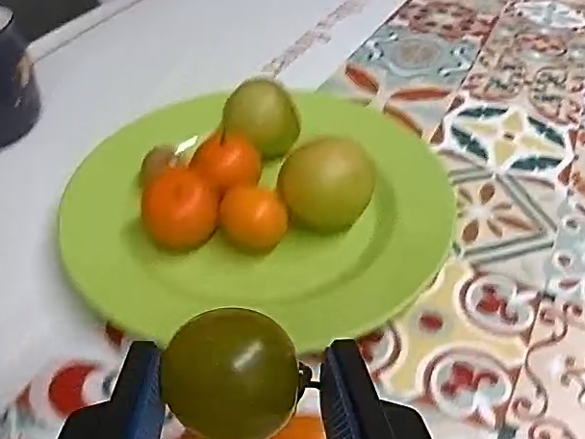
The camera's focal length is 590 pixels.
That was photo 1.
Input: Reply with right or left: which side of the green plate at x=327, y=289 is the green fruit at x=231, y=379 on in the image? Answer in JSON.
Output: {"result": "left"}
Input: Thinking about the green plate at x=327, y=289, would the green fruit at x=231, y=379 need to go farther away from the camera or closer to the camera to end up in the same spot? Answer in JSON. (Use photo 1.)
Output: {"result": "farther"}
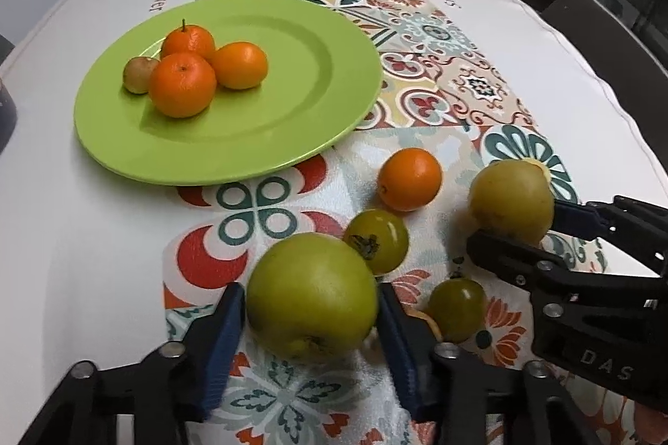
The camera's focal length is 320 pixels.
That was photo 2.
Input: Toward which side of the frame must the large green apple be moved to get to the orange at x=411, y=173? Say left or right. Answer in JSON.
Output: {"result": "right"}
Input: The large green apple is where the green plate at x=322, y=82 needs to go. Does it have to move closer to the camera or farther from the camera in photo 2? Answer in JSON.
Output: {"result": "closer"}
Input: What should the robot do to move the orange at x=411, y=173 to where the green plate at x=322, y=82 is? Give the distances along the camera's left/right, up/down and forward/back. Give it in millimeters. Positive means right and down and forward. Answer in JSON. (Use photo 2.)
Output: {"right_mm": -40, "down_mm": -67, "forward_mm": 53}
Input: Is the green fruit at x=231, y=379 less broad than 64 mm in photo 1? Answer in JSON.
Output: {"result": true}
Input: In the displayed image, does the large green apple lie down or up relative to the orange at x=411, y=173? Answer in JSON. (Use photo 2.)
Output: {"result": "down"}
